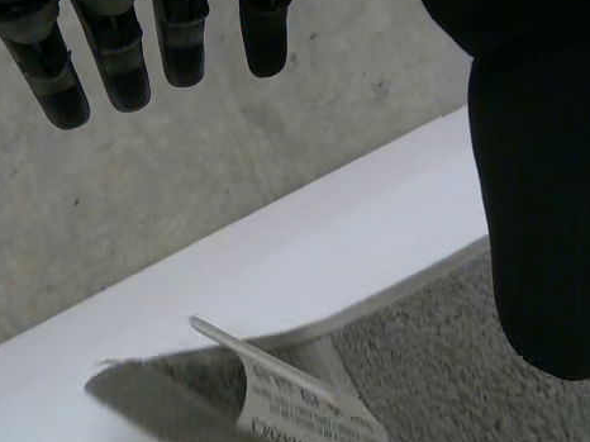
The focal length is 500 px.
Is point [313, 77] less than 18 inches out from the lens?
No
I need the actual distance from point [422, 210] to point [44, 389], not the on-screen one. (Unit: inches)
13.2 inches
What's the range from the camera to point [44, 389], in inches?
14.4 inches
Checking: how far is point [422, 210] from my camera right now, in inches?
16.8 inches
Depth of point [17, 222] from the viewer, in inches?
19.9 inches
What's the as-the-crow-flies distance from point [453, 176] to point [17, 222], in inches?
17.3 inches
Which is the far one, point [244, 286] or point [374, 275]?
Point [244, 286]
